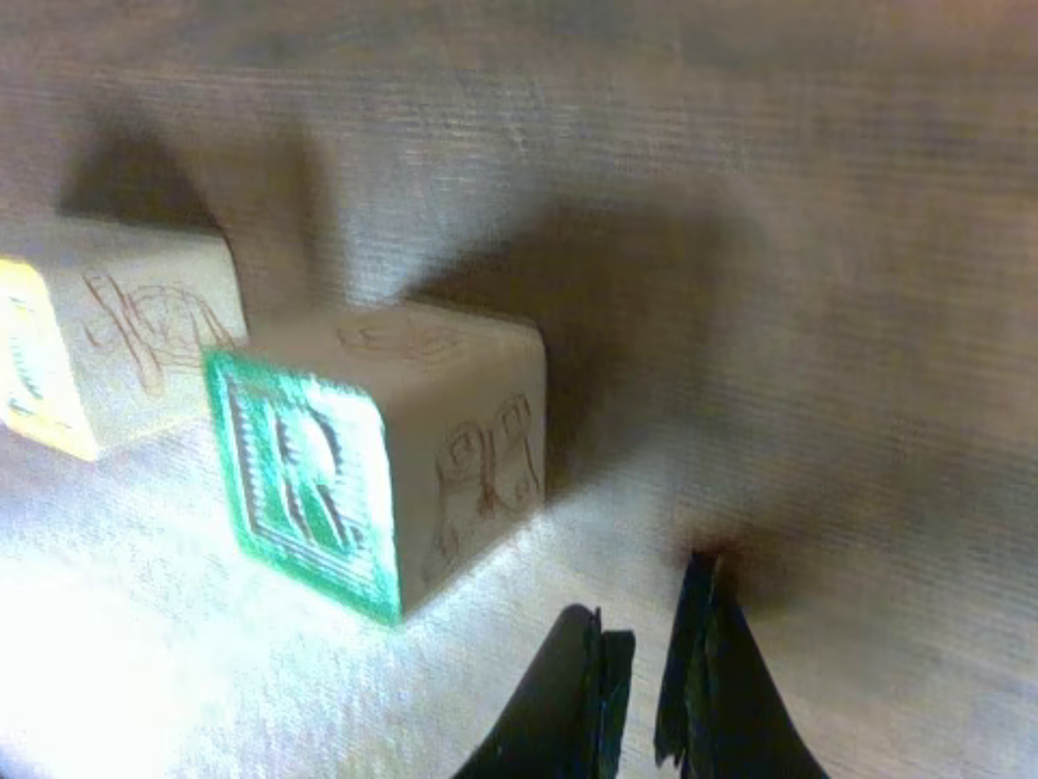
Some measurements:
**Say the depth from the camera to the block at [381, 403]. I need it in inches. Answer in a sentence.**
The distance from the camera to the block at [381, 403] is 2.9 in.

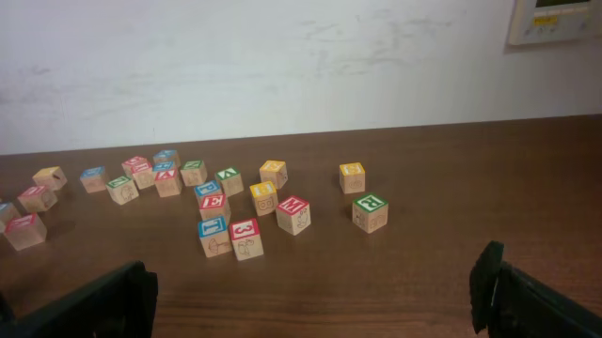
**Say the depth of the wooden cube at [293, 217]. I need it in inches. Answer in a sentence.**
The distance from the camera to the wooden cube at [293, 217] is 13.8 in.

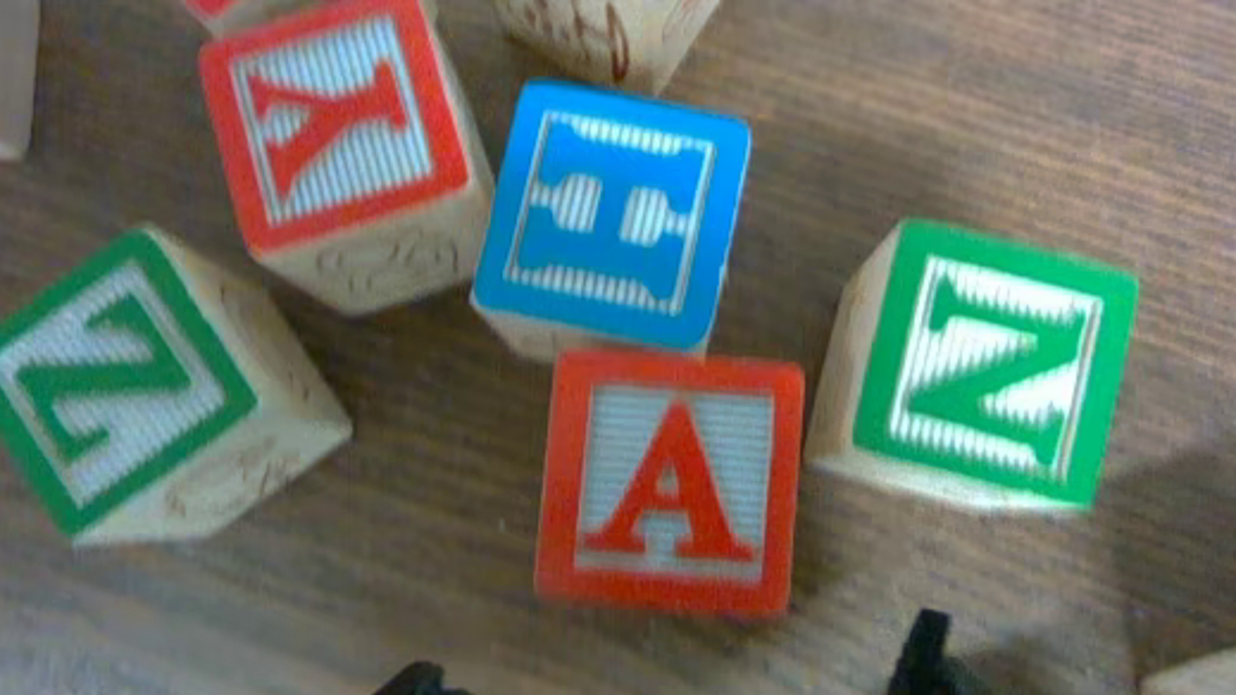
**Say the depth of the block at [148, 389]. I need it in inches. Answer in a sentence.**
The distance from the camera to the block at [148, 389] is 3.8 in.

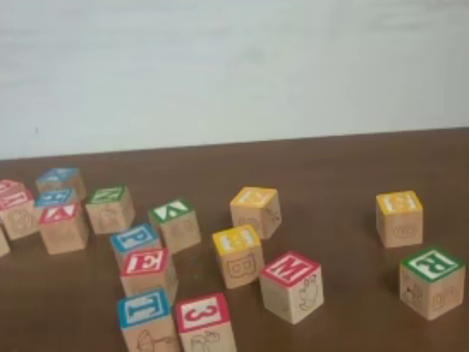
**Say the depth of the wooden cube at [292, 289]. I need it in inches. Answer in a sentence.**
The distance from the camera to the wooden cube at [292, 289] is 13.8 in.

